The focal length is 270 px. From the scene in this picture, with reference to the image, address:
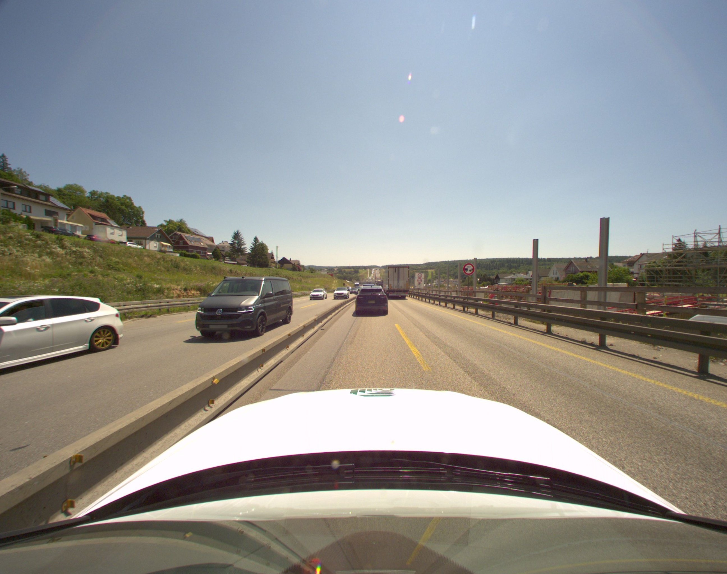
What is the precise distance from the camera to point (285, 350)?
19.9 ft

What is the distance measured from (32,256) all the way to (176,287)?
13094 mm

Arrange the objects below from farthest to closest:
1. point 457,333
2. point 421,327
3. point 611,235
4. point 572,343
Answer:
point 611,235 → point 421,327 → point 457,333 → point 572,343

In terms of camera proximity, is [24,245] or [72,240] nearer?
[24,245]

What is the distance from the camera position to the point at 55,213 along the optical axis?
5379cm

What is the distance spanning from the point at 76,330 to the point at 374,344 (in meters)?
6.87

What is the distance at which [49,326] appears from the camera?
5690 mm

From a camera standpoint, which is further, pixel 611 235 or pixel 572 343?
pixel 611 235

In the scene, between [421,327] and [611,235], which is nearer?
[421,327]

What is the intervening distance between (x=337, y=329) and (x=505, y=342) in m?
5.49

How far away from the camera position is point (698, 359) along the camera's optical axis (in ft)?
17.6

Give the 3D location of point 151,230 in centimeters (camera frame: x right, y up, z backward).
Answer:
(-6296, 1576, -7874)

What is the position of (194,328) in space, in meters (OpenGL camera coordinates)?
(-6.79, -1.64, -10.60)

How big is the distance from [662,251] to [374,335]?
4817cm

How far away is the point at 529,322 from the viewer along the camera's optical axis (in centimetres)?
1088

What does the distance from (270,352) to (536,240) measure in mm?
17493

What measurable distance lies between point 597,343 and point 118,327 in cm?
1245

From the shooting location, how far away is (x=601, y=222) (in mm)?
11963

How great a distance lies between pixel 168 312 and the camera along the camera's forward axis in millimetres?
17390

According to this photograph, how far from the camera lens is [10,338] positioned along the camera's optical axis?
505cm

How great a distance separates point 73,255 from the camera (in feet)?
104

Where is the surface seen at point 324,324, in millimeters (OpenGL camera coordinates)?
(-1799, -1547, -10979)

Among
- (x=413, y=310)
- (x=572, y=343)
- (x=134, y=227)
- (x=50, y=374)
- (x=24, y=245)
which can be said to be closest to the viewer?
(x=50, y=374)
